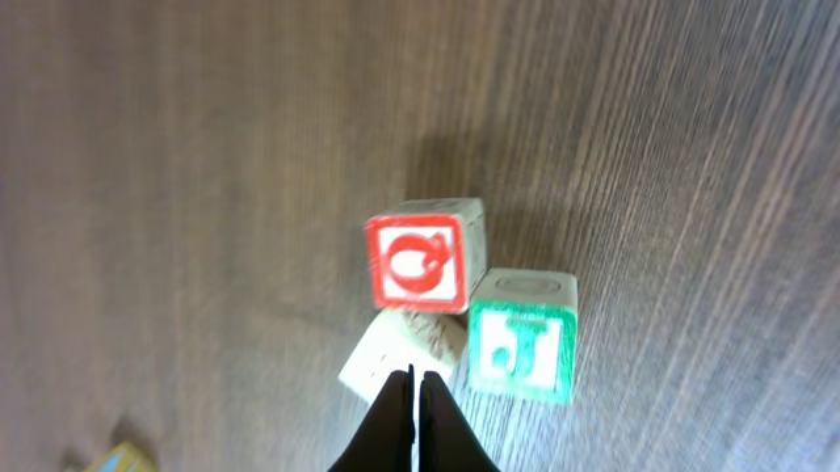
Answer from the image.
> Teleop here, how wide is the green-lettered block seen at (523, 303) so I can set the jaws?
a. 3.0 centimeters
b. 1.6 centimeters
a.
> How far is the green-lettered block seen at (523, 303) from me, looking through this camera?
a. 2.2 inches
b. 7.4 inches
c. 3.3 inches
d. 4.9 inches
d.
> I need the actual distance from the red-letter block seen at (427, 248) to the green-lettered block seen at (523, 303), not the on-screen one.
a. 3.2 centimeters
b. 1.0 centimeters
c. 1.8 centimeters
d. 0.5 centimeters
a.
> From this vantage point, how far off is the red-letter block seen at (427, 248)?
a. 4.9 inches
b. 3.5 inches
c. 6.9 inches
a.
